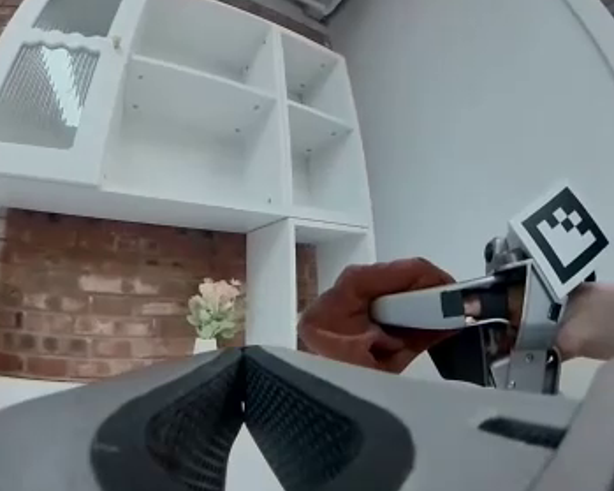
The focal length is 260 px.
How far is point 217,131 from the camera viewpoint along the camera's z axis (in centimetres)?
75.6

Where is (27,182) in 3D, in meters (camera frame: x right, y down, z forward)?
(-0.470, -0.100, 0.287)

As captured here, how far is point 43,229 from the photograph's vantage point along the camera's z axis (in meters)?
0.48

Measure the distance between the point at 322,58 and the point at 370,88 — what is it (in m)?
0.45

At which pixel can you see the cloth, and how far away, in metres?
(363, 319), 0.232 metres

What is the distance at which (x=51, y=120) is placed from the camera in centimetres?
30.0

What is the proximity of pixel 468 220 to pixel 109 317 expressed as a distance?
3.814ft

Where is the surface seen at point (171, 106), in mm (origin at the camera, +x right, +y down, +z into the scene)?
(-356, -382, 599)

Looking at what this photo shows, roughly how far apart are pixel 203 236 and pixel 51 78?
23.17 inches

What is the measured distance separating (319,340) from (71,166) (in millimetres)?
460

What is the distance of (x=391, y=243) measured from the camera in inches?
44.88

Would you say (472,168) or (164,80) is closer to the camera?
(164,80)

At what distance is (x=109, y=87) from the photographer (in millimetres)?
363

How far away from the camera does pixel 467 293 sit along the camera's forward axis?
0.20 meters

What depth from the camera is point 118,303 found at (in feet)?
1.98

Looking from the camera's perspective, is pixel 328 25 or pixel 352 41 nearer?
pixel 352 41

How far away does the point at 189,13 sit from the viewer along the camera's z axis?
57.3 centimetres

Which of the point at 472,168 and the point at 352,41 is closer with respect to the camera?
the point at 472,168
